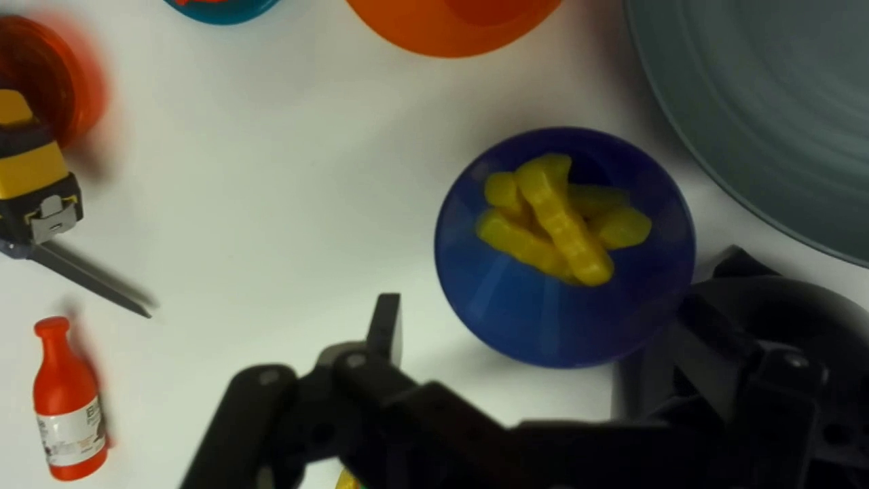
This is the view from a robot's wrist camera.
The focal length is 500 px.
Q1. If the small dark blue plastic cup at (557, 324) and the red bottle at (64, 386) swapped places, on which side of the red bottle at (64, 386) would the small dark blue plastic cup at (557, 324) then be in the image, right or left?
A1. left

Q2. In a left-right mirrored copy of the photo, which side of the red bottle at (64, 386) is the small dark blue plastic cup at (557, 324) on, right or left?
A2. left

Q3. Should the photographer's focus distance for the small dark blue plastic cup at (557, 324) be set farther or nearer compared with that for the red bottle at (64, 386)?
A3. nearer

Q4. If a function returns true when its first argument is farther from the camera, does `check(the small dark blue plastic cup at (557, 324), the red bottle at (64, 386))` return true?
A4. no

